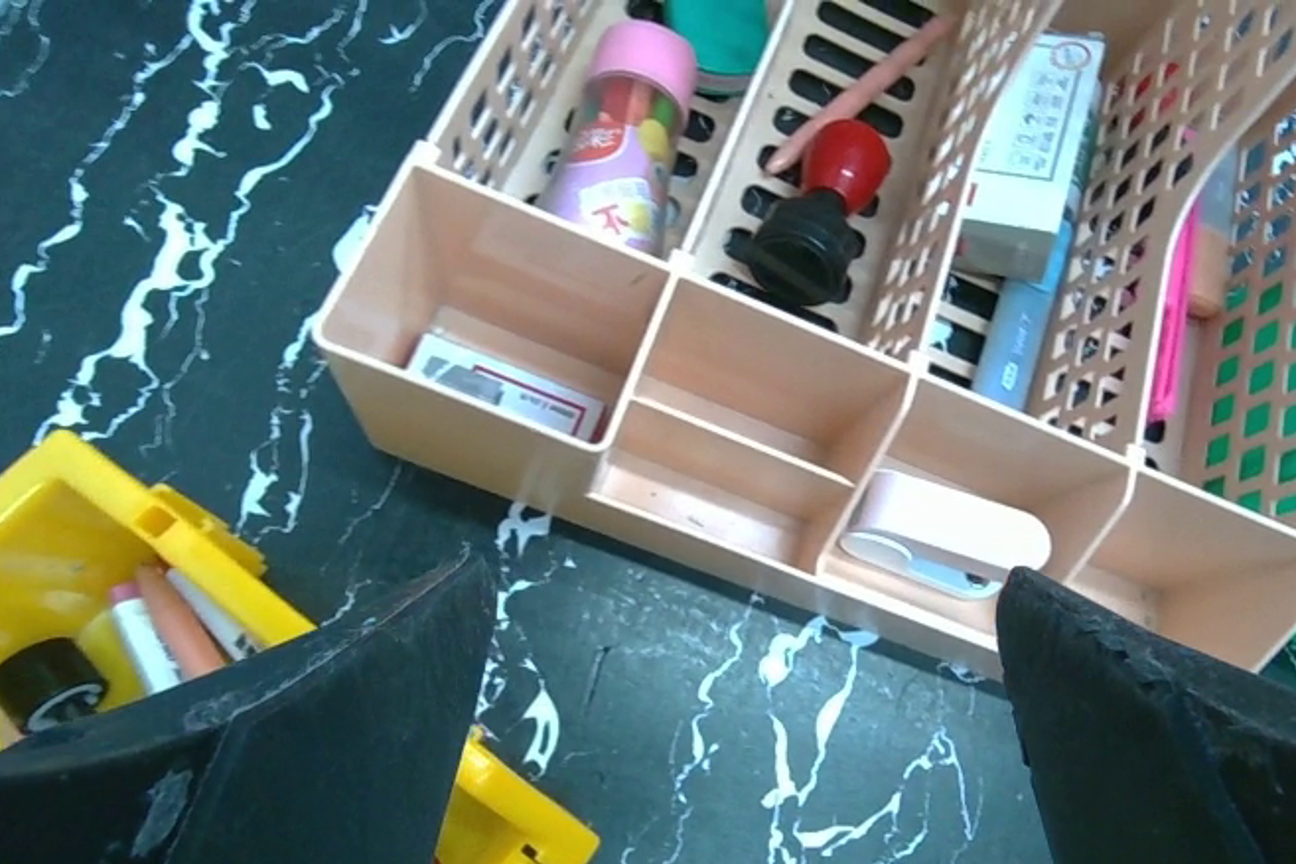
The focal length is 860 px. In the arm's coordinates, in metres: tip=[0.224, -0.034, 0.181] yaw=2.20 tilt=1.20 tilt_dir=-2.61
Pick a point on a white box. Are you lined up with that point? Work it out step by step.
White box: at (1036, 143)
Spot straight below the gripper: (621, 672)
Offset right in the image ~ 0.156 m
Offset up in the image ~ 0.217 m
Image right, in the arm's axes = (cos(yaw), sin(yaw)) = (cos(2.20), sin(2.20)) = (-0.589, 0.808)
Image up, in the arm's axes = (-sin(yaw), cos(yaw)) = (-0.808, -0.589)
Move = offset right * image right + offset up * image up = 0.156 * (-0.589, 0.808) + 0.217 * (-0.808, -0.589) = (-0.267, -0.002) m
Goal = tip + move = (0.224, -0.034) + (-0.267, -0.002) = (-0.043, -0.036) m
Distance to move = sqrt((-0.267)**2 + (-0.002)**2) = 0.267 m
Lined up (within 0.02 m)? 0.267 >= 0.02, so no
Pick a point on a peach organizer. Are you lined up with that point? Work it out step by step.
Peach organizer: at (770, 405)
Spot straight below the gripper: (621, 672)
Offset right in the image ~ 0.045 m
Offset up in the image ~ 0.094 m
Image right, in the arm's axes = (cos(yaw), sin(yaw)) = (cos(2.20), sin(2.20)) = (-0.589, 0.808)
Image up, in the arm's axes = (-sin(yaw), cos(yaw)) = (-0.808, -0.589)
Move = offset right * image right + offset up * image up = 0.045 * (-0.589, 0.808) + 0.094 * (-0.808, -0.589) = (-0.102, -0.019) m
Goal = tip + move = (0.224, -0.034) + (-0.102, -0.019) = (0.122, -0.053) m
Distance to move = sqrt((-0.102)**2 + (-0.019)**2) = 0.104 m
Lined up (within 0.02 m)? 0.104 >= 0.02, so no
